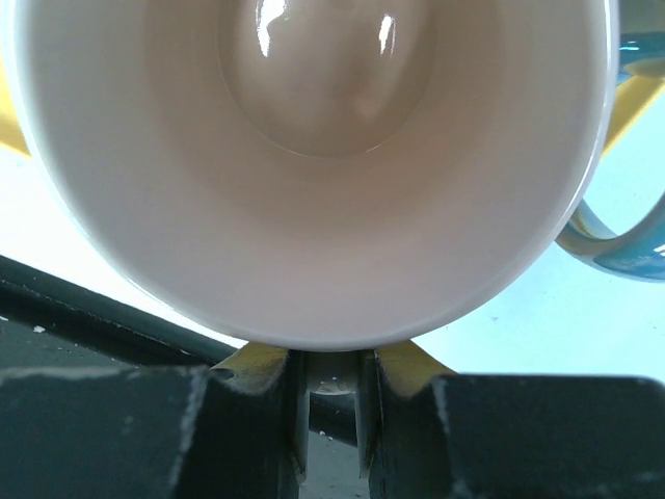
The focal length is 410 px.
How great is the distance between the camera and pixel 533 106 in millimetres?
81

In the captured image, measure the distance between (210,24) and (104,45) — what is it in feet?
0.173

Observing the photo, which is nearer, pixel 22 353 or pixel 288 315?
pixel 288 315

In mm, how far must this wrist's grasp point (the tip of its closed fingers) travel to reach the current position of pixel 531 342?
130

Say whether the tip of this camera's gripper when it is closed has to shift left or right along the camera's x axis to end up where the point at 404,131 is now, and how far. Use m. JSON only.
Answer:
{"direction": "right", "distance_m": 0.024}

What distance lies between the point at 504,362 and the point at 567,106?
0.184m

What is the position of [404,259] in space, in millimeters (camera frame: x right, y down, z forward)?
(16, 2, 94)

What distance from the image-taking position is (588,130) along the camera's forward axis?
0.226 feet

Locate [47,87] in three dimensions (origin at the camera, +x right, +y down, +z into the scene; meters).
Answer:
(-0.046, -0.026, 0.064)

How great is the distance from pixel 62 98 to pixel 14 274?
0.210 metres

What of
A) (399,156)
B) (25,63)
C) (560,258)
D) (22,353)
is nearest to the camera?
(25,63)

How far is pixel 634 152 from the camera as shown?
166mm

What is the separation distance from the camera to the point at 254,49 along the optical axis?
132 mm

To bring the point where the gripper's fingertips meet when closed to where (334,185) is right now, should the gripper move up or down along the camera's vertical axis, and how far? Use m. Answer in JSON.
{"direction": "up", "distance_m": 0.038}

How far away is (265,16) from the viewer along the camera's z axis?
0.425ft

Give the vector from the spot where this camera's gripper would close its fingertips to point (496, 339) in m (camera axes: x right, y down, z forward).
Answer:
(0.087, 0.030, 0.068)

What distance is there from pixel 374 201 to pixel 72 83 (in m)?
0.074

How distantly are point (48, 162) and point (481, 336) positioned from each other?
0.205 m

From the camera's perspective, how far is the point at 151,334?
0.777 ft

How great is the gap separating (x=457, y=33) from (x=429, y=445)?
114 millimetres

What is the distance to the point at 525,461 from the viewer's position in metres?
0.030

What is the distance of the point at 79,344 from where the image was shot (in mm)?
236

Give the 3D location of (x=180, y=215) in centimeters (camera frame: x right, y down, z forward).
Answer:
(-3.5, -0.8, 9.0)

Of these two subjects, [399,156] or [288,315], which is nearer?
[288,315]

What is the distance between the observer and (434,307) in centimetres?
8.3

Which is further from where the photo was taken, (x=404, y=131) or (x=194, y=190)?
(x=404, y=131)

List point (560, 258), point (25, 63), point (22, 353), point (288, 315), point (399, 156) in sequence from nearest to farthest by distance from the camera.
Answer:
point (25, 63), point (288, 315), point (399, 156), point (560, 258), point (22, 353)
